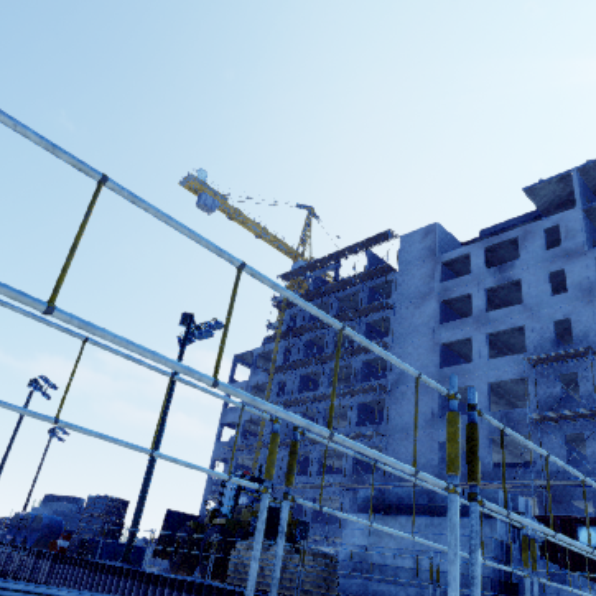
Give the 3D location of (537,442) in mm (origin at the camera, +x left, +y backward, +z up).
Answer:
(-15337, -34690, -9330)

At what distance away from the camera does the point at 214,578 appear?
61.7ft

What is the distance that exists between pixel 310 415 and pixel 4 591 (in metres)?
53.6

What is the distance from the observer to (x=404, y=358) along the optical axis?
1791 inches

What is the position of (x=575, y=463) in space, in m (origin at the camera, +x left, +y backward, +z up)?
(-18.97, -37.14, -11.43)

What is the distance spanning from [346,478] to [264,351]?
2038 centimetres

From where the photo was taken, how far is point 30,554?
25.1 m

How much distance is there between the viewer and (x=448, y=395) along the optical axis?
2.96m

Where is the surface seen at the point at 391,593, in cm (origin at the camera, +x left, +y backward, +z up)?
(-210, -1217, -679)

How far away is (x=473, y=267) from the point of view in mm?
44651

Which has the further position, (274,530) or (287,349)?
(287,349)

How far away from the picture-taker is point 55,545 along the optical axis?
26.1 meters

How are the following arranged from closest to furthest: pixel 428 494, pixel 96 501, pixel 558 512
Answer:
pixel 428 494
pixel 96 501
pixel 558 512

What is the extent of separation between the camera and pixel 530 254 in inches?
1628

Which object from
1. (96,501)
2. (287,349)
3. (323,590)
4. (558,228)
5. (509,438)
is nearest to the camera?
(323,590)

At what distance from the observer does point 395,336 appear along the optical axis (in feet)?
155

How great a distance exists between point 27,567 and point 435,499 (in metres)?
21.7

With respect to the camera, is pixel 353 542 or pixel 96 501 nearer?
pixel 353 542

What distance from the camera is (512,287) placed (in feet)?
141

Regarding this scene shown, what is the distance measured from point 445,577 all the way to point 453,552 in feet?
34.2

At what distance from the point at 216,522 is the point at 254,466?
2975cm

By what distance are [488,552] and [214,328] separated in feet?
56.8
